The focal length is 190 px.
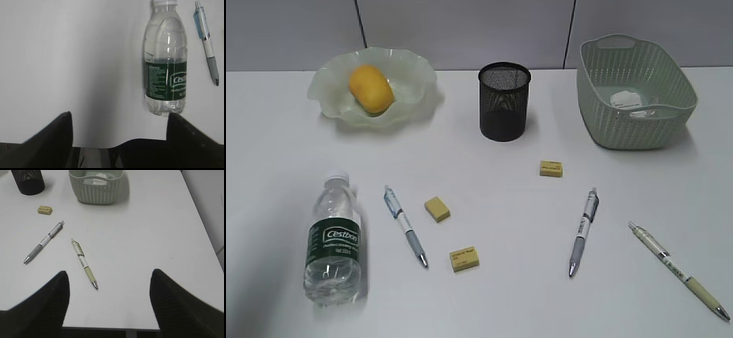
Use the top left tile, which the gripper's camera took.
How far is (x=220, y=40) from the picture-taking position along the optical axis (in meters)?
0.31

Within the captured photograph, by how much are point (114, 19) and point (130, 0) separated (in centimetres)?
3.5

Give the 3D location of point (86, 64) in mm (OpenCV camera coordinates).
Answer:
(-40, -30, 294)

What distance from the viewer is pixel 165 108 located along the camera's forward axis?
0.28 m

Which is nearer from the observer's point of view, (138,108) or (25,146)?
(25,146)

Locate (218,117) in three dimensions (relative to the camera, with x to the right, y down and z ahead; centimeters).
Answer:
(19.4, 6.2, 34.6)

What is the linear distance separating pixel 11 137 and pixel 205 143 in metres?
0.31

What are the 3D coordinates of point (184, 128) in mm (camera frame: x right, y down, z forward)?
(36, 23, 96)

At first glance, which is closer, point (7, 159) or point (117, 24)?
point (7, 159)

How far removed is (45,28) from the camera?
0.27 meters

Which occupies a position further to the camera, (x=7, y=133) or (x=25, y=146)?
(x=7, y=133)

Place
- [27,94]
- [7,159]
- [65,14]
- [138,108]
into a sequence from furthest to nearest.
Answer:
[138,108], [27,94], [65,14], [7,159]

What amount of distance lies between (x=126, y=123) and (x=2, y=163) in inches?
10.65

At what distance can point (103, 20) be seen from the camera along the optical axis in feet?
0.92

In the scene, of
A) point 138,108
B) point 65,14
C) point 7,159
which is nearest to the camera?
point 7,159

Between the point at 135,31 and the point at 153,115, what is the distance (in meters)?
0.15

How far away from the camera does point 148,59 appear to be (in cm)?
26.9

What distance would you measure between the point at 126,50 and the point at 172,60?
2.97 inches

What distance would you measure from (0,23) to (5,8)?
21 mm

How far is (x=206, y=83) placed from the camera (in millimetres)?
325

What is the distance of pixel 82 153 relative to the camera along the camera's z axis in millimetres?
338

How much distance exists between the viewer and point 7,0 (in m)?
0.26

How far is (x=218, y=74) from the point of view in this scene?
0.32 metres
